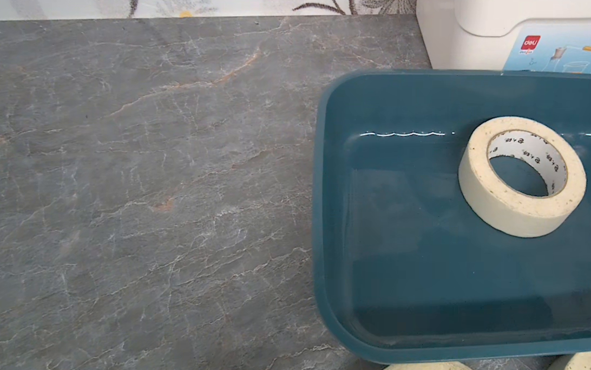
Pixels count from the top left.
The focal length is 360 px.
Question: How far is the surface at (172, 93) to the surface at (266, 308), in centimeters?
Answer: 26.3 cm

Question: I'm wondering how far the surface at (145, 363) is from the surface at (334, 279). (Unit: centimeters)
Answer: 15.0 cm

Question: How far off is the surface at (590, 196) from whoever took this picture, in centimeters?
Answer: 31.4 cm

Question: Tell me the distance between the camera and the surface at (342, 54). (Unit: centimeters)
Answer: 46.9 cm

